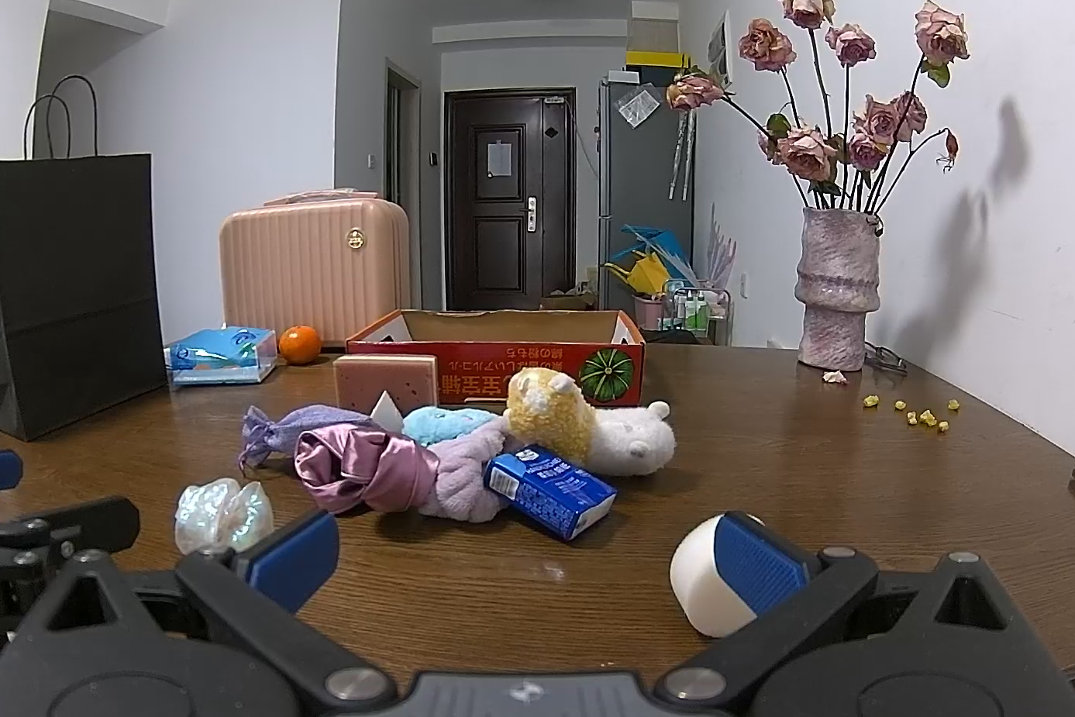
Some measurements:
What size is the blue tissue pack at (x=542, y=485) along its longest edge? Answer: Roughly 3 in
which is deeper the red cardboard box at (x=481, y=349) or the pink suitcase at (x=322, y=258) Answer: The pink suitcase
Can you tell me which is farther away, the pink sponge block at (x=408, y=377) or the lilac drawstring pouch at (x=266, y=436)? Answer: The pink sponge block
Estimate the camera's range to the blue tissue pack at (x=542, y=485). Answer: Roughly 14 in
